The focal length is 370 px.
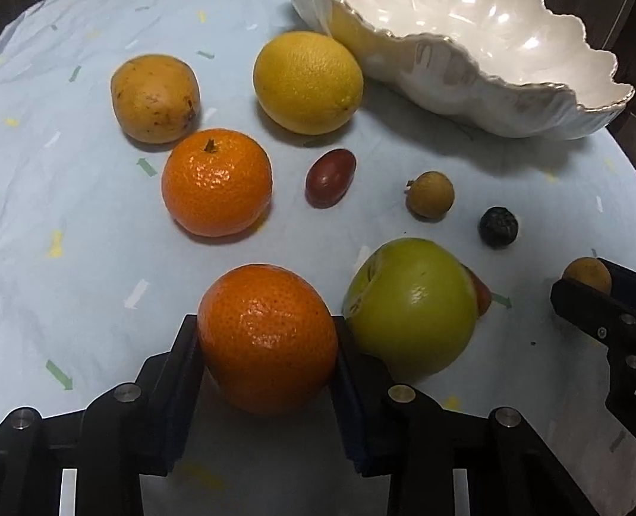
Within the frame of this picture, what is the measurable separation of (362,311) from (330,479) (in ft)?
0.20

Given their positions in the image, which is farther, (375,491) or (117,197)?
(117,197)

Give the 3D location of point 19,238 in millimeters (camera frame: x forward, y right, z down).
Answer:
(133, -143, -7)

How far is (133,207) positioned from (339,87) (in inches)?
4.46

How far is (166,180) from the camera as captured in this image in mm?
133

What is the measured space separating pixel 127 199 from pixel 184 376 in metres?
0.11

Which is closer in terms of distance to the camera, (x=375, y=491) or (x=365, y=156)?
(x=375, y=491)

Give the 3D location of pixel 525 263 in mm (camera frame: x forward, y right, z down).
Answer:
(169, 109, 4)

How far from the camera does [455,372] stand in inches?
5.43

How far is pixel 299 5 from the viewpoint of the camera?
0.630 ft

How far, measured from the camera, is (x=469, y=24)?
11.17 inches

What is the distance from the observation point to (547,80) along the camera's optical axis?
251 millimetres

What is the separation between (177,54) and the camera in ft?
0.71

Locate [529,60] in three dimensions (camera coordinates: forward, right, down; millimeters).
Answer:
(267, 210, -178)

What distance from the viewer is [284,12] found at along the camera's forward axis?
0.26 meters

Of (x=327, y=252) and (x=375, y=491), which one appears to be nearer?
(x=375, y=491)

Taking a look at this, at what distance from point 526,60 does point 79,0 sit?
46.0 cm

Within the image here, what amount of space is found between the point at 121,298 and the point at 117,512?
107mm

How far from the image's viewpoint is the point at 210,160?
13.1 cm

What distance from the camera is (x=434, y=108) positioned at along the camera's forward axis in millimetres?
184

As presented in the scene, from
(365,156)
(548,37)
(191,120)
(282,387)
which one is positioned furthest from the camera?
(548,37)

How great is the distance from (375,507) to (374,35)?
0.20 meters

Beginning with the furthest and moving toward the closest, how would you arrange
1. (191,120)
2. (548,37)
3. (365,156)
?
(548,37), (365,156), (191,120)
